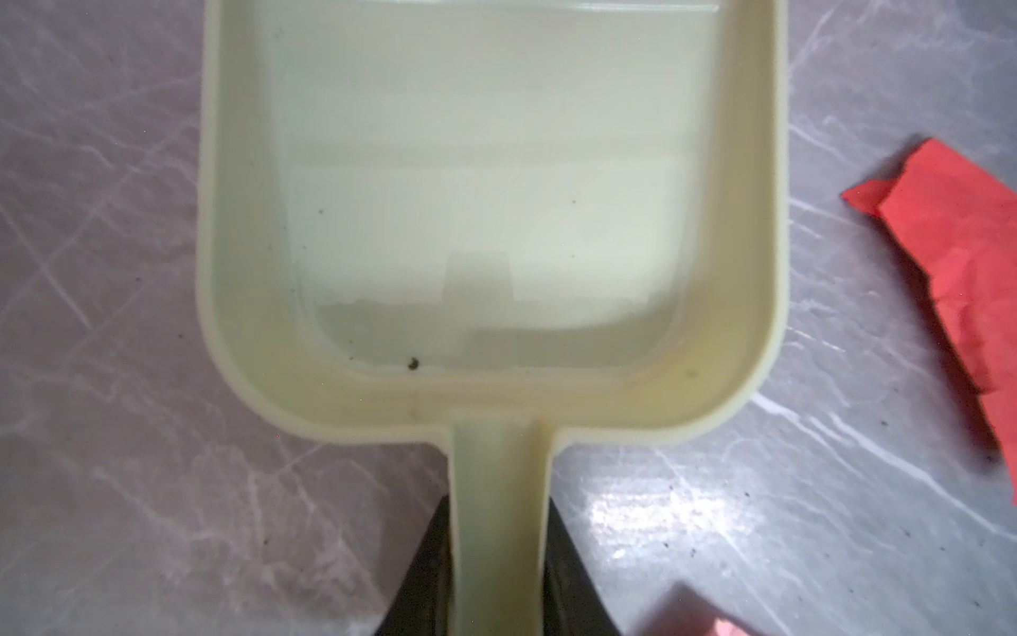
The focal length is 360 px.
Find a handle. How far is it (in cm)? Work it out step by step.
Position in the image: (506, 544)
Endpoints: (453, 528), (544, 528)
Apparent size = 544 - 453 = 91 px
Physical size: about 1.8 cm
Distance = focal length * physical size / apparent size = 360 * 1.8 / 91 = 7.1 cm
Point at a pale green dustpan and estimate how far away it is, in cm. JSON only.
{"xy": [492, 219], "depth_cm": 9.4}
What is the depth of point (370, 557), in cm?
9.8
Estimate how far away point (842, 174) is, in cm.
9.8
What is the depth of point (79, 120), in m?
0.09
